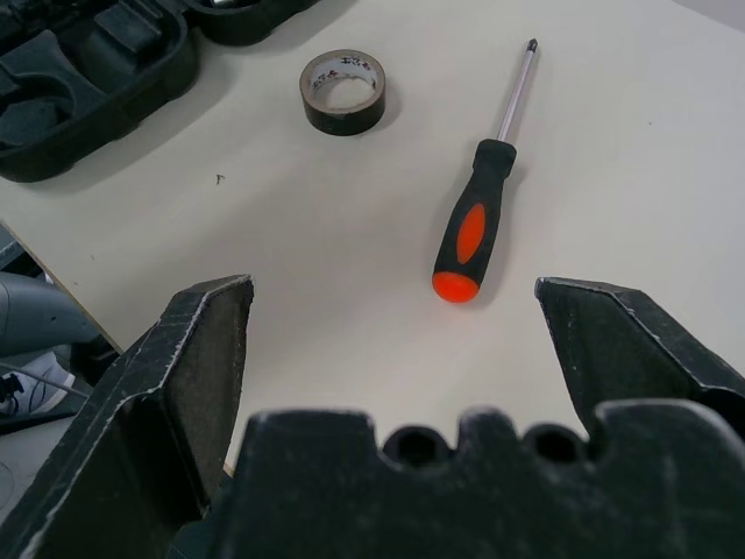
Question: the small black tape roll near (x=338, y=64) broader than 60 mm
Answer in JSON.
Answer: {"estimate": false}

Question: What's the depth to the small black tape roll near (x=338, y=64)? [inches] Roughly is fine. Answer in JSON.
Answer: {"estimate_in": 11}

